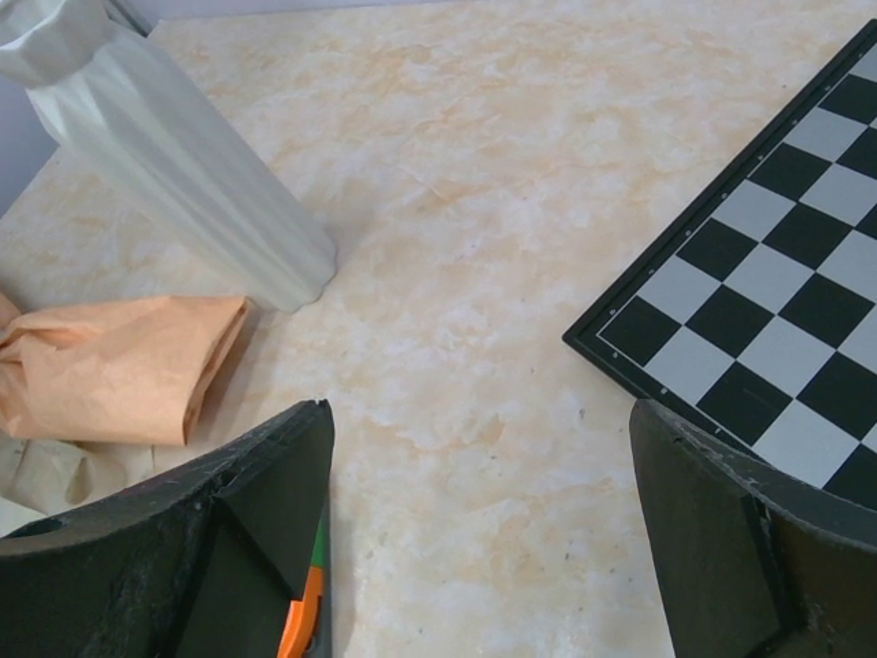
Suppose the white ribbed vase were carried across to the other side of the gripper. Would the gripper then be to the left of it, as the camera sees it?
yes
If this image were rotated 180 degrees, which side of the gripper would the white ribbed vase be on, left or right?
right
